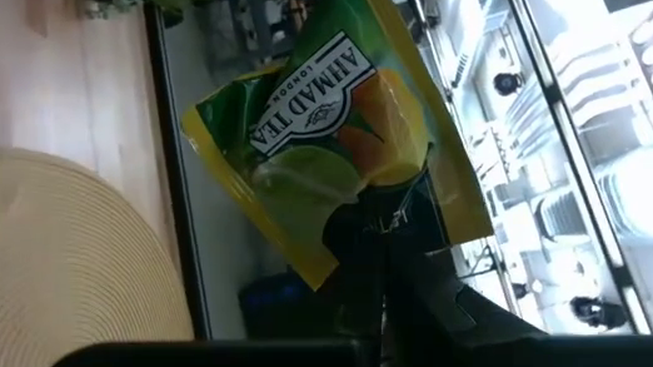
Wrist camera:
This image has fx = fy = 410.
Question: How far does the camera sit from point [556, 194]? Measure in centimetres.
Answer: Its depth is about 341.9 centimetres.

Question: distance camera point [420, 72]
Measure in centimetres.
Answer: Roughly 9.7 centimetres.

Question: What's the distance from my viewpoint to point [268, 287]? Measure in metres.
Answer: 2.829 metres or so.

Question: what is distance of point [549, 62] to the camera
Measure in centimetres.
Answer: Looks like 295.5 centimetres.

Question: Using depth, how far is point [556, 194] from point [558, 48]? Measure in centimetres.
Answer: About 124.2 centimetres apart.

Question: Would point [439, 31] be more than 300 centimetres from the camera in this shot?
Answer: Yes.

